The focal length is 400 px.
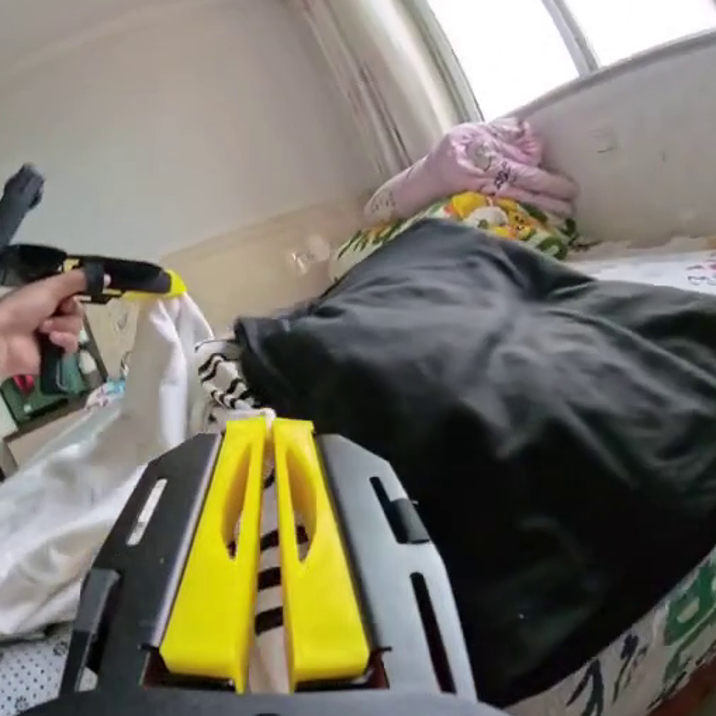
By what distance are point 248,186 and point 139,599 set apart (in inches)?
107.02

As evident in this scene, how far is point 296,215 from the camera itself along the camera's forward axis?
8.342ft

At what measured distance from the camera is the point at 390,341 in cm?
24.1

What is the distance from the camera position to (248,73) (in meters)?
2.347

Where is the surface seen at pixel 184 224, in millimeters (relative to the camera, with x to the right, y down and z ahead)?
(-1041, -875, 2299)

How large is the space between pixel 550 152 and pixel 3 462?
295.9 cm

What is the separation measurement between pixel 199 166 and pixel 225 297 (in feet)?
2.923

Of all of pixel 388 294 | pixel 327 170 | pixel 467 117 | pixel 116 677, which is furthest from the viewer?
pixel 327 170

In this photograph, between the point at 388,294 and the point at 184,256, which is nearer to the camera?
the point at 388,294

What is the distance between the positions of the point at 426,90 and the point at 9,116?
8.700 ft

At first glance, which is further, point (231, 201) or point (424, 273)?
point (231, 201)

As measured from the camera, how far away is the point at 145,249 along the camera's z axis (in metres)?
2.214

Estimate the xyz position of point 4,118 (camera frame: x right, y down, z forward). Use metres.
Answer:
(-2.241, -1.819, 1.788)

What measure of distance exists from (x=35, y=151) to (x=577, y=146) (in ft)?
9.693

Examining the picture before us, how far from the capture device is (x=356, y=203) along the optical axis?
268.1 cm

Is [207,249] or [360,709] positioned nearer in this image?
[360,709]

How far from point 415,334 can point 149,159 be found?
2.680m

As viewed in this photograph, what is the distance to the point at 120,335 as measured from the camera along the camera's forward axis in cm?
212.7

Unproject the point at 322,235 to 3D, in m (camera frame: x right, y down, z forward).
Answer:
(-0.211, -0.811, 2.602)

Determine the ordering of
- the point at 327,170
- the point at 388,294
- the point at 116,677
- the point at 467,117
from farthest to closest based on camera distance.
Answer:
the point at 327,170
the point at 467,117
the point at 388,294
the point at 116,677

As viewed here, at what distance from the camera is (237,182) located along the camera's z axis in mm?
2402

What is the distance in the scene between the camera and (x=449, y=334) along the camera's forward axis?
24.0 cm

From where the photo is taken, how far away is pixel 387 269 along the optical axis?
0.352 metres
